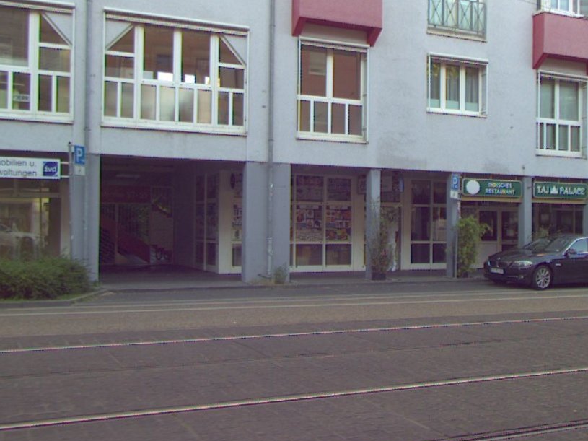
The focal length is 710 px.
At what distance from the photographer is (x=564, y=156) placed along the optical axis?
23.1 meters

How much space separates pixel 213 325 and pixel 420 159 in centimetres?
1180

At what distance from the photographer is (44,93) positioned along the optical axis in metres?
16.4

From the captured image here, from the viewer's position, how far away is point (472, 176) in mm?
21669

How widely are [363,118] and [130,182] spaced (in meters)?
13.2

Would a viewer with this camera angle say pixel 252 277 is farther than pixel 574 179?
No

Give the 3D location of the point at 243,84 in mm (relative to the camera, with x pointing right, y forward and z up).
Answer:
(-1316, 18490, 3404)

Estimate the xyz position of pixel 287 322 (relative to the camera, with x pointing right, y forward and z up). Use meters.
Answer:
(-0.10, 10.88, -1.50)

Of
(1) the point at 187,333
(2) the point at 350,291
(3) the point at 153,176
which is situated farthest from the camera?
(3) the point at 153,176

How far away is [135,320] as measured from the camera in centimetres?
1154

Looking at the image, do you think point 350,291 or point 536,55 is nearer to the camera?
point 350,291

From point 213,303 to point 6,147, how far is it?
6.05 meters

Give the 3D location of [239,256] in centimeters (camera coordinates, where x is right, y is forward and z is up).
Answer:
(-144, 1866, -91)

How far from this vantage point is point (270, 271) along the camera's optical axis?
18683mm

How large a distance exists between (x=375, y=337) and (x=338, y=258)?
14.5 metres

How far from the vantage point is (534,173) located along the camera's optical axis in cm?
2307

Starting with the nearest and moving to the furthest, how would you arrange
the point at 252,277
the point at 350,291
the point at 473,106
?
the point at 350,291 → the point at 252,277 → the point at 473,106

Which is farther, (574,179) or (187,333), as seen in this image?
(574,179)

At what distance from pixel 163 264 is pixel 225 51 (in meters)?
9.92

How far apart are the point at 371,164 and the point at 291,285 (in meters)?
4.18

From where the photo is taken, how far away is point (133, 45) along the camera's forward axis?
684 inches

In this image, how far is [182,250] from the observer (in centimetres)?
2474

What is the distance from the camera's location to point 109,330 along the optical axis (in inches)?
397
